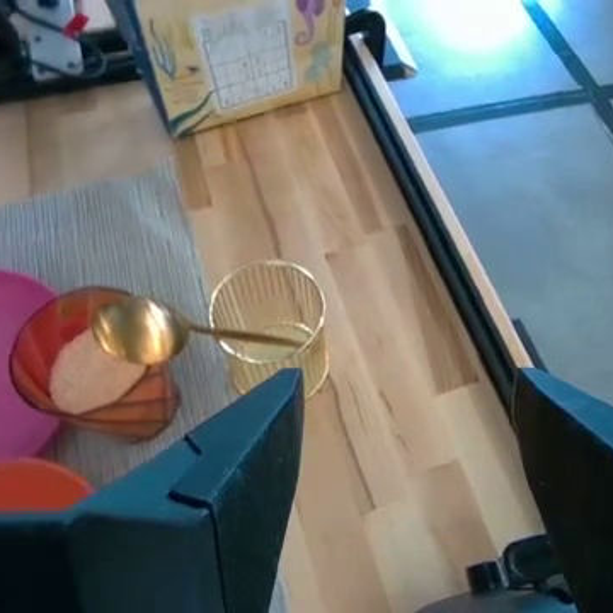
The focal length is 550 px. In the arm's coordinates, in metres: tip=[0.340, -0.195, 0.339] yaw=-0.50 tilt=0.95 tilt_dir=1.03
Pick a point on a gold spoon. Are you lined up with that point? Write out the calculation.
Gold spoon: at (162, 329)
Going straight down, the gripper lands at: (359, 595)
Error right in the image: about -0.121 m
Error up in the image: about 0.120 m
Image right, in the arm's axes = (cos(yaw), sin(yaw)) = (cos(-0.50), sin(-0.50)) = (0.878, -0.479)
Image up, in the arm's axes = (-sin(yaw), cos(yaw)) = (0.479, 0.878)
Move = error right * image right + error up * image up = -0.121 * (0.878, -0.479) + 0.120 * (0.479, 0.878) = (-0.049, 0.163) m
Target = tip + move = (0.340, -0.195) + (-0.049, 0.163) = (0.291, -0.032) m
Distance to move = sqrt((-0.049)^2 + 0.163^2) = 0.170 m
Lined up (within 0.02 m)? 0.170 >= 0.02, so no
